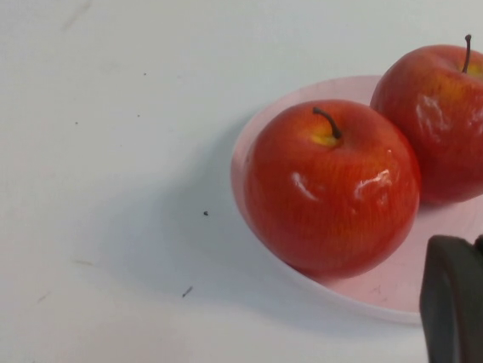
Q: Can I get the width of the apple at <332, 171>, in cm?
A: around 7.6 cm
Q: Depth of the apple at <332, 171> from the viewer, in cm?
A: around 20.3 cm
